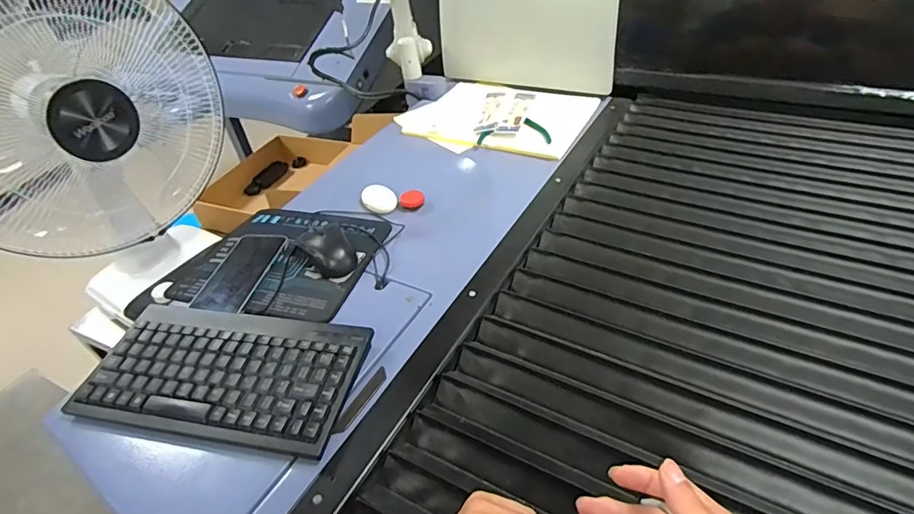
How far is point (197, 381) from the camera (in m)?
0.52
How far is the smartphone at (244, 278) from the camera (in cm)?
67.3
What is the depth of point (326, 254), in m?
0.66
